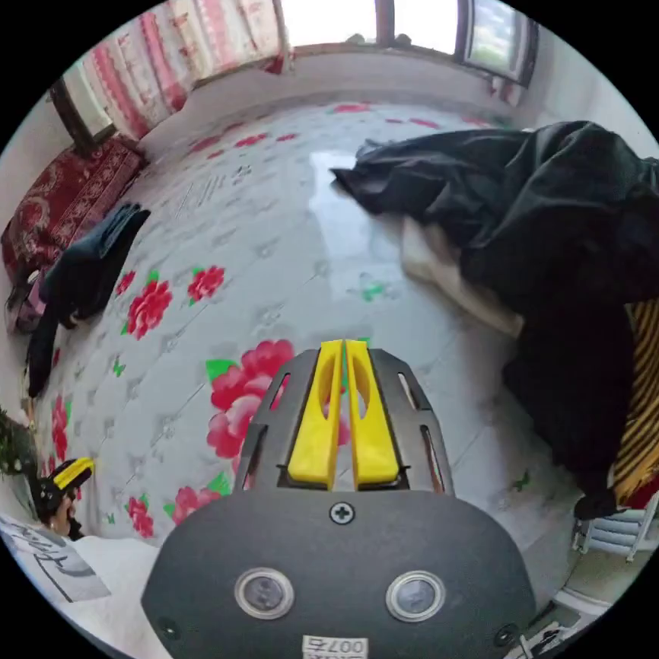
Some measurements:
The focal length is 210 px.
depth from camera for the point at <349, 288>
Use cm. Leave out the unit.
Answer: 29.8
depth from camera for the point at <166, 263>
Use cm. Leave out the unit.
Answer: 38.3
depth from camera for the point at <312, 332>
Use cm. Leave out the unit.
Answer: 27.8
depth from camera for the point at <206, 232>
Use cm. Leave out the unit.
Answer: 39.8
